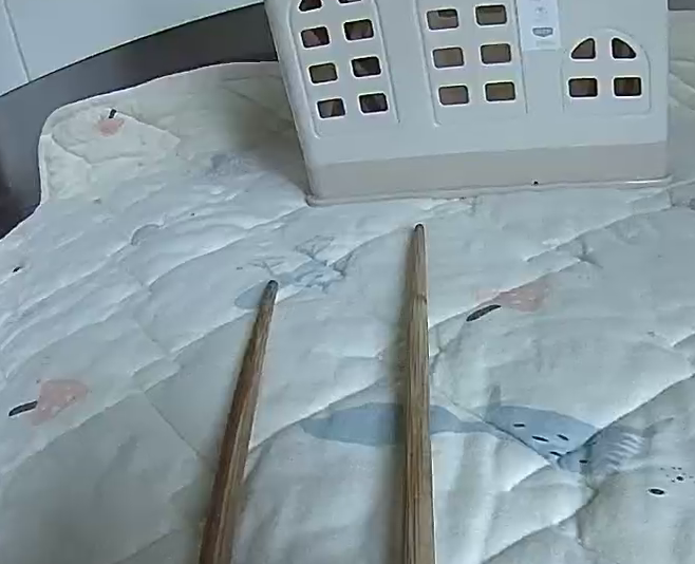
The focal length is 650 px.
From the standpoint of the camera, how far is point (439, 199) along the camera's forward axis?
32.2cm

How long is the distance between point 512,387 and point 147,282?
7.78 inches

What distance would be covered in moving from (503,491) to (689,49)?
0.373 metres

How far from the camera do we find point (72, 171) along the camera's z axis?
0.550m

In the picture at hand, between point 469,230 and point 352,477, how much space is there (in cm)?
15.0

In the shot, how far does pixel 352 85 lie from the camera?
0.315 m

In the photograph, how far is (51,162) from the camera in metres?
0.556

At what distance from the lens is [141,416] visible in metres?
0.211

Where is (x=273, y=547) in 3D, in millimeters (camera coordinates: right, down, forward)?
(-19, 64, 148)

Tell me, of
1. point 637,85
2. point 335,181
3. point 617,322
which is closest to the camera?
point 617,322

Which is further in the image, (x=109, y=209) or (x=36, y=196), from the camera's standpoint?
(x=36, y=196)

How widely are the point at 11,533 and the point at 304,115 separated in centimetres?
24.0

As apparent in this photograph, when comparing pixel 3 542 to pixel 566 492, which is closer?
pixel 566 492

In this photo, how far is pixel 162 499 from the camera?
0.569 ft

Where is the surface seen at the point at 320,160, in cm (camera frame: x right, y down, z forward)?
(-1.5, -6.5, 34.2)

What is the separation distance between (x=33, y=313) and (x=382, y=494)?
248 mm

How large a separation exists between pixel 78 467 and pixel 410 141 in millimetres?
215

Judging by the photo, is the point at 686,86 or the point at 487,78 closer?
the point at 487,78

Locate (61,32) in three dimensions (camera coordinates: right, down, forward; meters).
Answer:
(-0.264, -0.250, 0.540)

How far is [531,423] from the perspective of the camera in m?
0.168

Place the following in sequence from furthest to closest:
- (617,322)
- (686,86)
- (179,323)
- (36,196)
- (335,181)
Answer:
(36,196) > (686,86) > (335,181) > (179,323) > (617,322)

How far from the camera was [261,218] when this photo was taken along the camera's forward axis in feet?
1.155

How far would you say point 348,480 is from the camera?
6.42 inches
